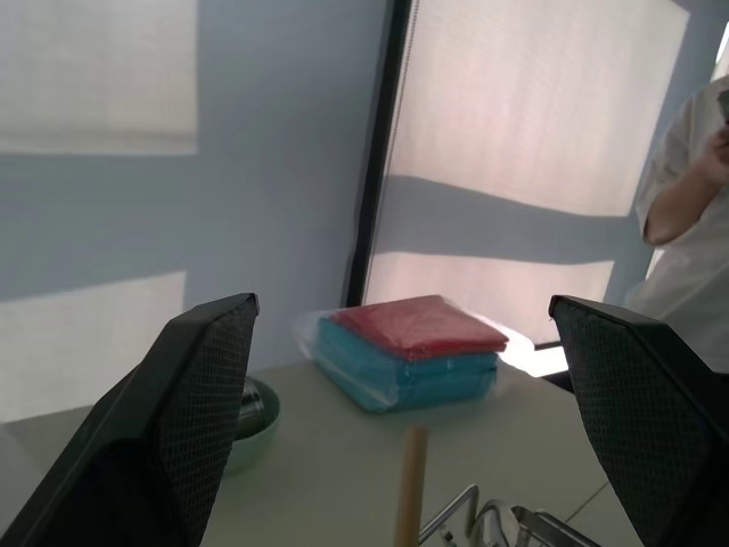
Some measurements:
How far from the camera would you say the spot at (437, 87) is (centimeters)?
97.8 cm
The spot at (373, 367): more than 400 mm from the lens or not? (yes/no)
yes
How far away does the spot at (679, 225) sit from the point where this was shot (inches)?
34.3 in
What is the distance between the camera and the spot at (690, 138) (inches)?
34.3 in
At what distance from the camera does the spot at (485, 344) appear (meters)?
0.648 m
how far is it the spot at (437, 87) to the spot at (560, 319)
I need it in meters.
0.980 m
